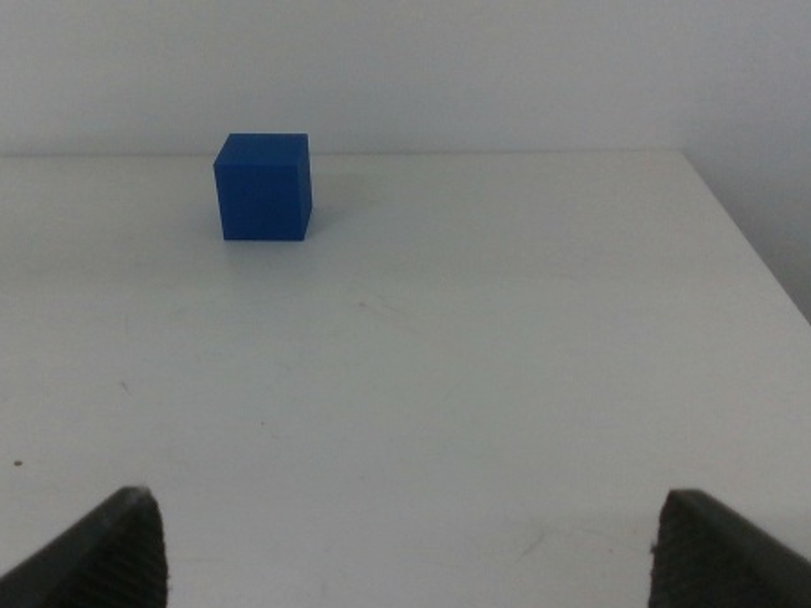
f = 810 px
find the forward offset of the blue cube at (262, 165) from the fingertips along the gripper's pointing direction About 38.9 cm.
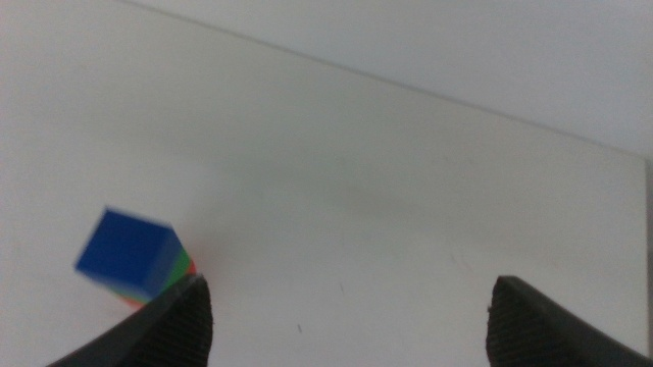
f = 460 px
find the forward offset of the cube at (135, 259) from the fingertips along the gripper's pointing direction About 17.8 cm.
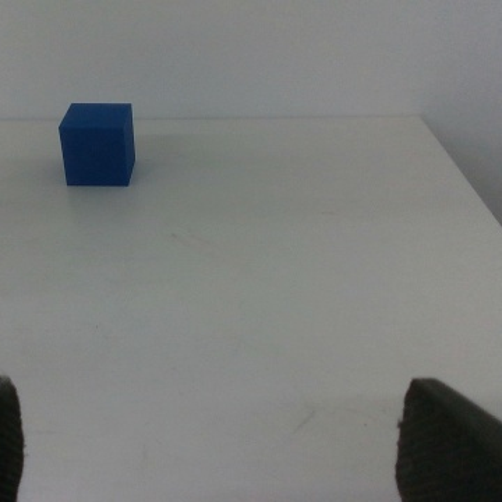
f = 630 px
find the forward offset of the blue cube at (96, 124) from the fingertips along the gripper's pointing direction About 39.4 cm.
